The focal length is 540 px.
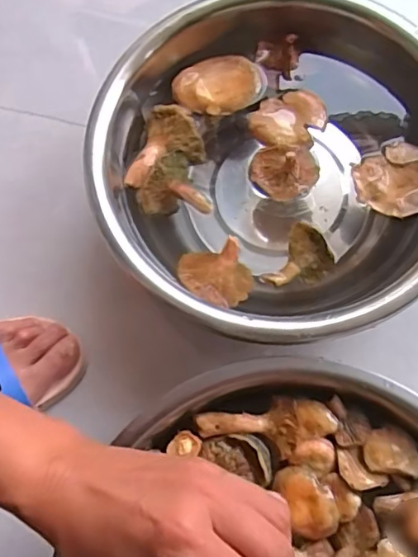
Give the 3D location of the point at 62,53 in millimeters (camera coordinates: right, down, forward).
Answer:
(-174, -269, 644)

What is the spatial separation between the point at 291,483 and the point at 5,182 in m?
0.424

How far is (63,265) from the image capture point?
58.4 cm

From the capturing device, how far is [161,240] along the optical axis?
54.0 centimetres

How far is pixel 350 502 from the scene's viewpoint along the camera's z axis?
1.347ft

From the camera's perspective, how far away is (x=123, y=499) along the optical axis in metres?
0.274

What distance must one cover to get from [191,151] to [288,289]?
0.158m

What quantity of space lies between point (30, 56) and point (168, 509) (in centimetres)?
57.3

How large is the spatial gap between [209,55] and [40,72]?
0.225 meters

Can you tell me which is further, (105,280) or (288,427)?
(105,280)

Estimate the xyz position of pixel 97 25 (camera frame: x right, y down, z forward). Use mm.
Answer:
(-133, -305, 647)

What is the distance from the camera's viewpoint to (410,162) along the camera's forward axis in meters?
0.472

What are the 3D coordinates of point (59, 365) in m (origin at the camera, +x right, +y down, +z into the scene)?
(-0.138, 0.080, 0.513)

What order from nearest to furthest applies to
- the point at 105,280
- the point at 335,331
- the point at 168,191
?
the point at 335,331 → the point at 168,191 → the point at 105,280

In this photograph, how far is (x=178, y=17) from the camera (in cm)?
49.7

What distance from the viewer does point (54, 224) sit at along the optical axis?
584 millimetres

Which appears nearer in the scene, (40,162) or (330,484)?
(330,484)

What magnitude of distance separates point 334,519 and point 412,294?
7.08 inches

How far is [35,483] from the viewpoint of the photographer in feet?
0.940

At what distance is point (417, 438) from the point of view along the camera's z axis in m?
0.414

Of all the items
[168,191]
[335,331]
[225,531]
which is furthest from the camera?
[168,191]

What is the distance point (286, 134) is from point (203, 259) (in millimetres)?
141
